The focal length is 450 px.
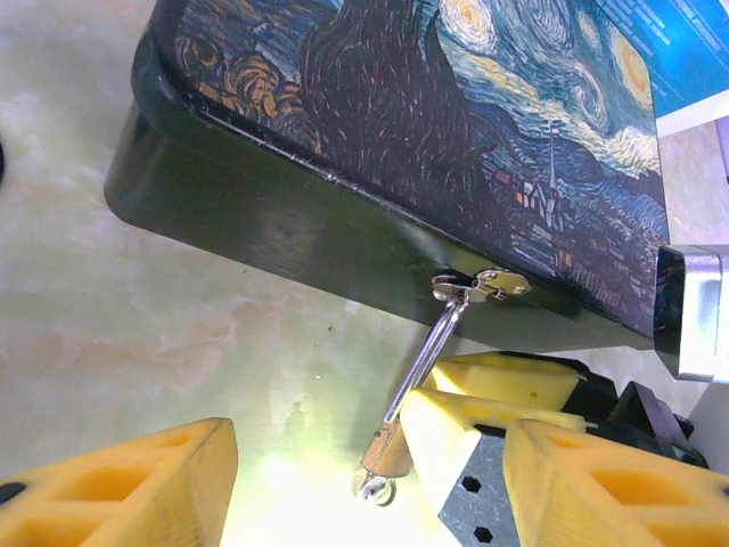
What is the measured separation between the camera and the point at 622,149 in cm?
21.7

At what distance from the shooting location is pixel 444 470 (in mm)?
144

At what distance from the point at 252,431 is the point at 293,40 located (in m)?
0.134

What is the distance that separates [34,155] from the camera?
0.481 ft

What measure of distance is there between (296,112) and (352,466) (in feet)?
0.487

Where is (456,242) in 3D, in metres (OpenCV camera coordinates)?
(0.027, -0.009, 0.132)

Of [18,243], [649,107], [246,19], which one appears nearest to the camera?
[246,19]

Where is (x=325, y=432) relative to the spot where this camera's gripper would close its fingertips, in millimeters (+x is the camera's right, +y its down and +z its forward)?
(-18, 37, 92)

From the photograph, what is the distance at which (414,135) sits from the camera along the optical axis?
129mm

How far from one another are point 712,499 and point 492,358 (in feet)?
0.476

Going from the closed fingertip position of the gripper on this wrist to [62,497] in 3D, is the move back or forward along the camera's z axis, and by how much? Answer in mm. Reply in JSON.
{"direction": "back", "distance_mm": 33}

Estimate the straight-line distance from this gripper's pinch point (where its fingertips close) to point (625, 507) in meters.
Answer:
0.050

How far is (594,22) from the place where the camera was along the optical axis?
22.9 cm

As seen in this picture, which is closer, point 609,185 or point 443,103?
point 443,103

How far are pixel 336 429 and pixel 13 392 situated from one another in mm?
114

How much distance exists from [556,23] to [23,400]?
25.3 cm

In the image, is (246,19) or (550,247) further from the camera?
(550,247)

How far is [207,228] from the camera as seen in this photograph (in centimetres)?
15.2

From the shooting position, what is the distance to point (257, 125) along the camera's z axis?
10.0 centimetres

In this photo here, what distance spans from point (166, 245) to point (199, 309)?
1.05 inches

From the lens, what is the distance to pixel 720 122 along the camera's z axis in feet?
2.261

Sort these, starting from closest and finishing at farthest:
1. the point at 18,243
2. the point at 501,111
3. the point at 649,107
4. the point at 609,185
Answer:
the point at 18,243 → the point at 501,111 → the point at 609,185 → the point at 649,107

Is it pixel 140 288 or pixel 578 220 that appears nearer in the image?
pixel 140 288

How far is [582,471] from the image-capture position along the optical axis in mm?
68

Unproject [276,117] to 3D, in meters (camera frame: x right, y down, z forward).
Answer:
(-0.020, -0.036, 0.103)

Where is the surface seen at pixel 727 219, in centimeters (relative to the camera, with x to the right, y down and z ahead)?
(48.5, -7.2, 59.2)

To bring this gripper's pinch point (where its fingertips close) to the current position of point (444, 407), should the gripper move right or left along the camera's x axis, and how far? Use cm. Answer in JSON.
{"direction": "right", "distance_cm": 2.6}
